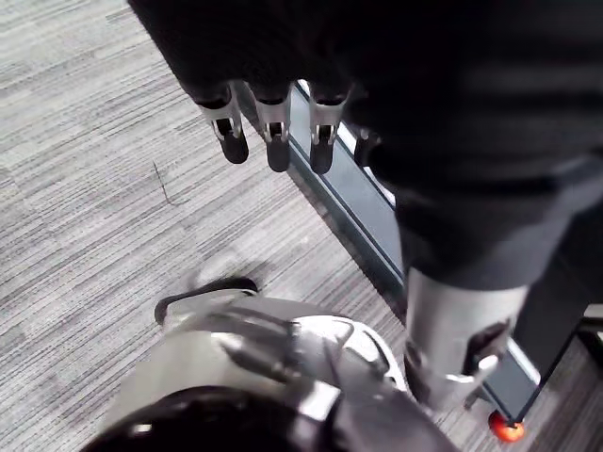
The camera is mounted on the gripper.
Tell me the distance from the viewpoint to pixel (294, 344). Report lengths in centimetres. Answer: 20.3cm.
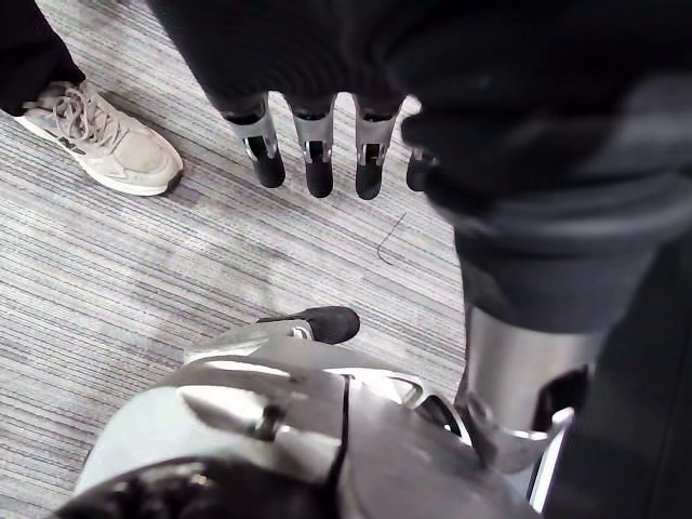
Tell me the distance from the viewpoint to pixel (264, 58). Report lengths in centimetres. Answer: 7.7cm.
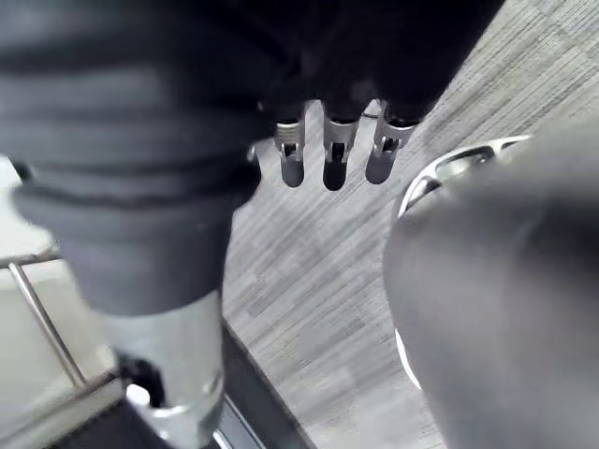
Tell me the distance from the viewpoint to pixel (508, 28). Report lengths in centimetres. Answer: 44.0cm.
